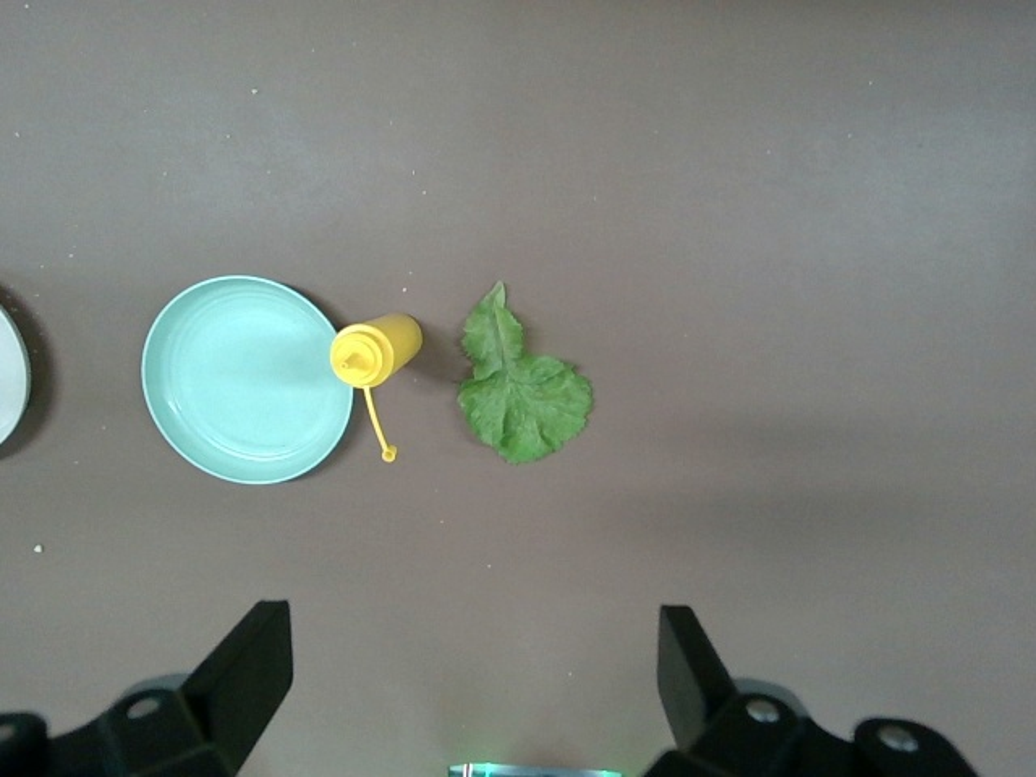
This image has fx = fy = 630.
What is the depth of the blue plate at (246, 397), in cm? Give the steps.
Real span: about 19.7 cm
Edges: (216, 279), (274, 482)
Span in the image = sqrt((274 - 216)^2 + (482 - 279)^2) = 211 px
Distance = focal length * real span / span in the image = 630 * 19.7 / 211 = 58.8 cm
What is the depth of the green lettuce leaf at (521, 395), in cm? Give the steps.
Real span: about 14.2 cm
Edges: (465, 332), (562, 442)
Span in the image = sqrt((562 - 465)^2 + (442 - 332)^2) = 147 px
Distance = focal length * real span / span in the image = 630 * 14.2 / 147 = 60.9 cm
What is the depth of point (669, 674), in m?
0.14
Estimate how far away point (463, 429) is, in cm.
61.6
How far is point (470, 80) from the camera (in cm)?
54.9
